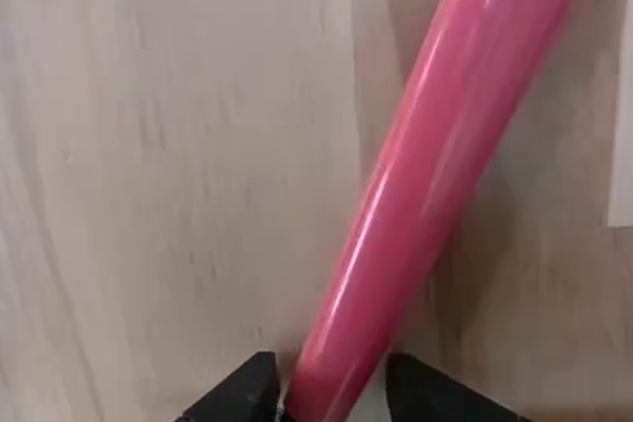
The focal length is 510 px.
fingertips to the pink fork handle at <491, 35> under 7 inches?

Yes

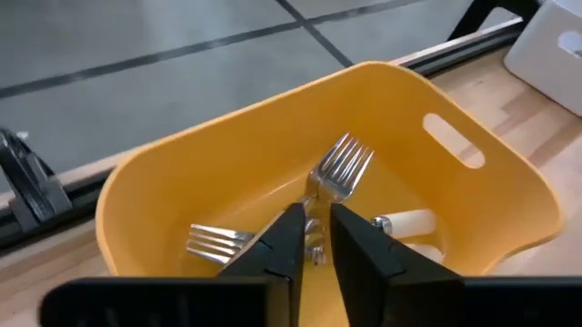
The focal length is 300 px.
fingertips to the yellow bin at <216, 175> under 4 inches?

Yes

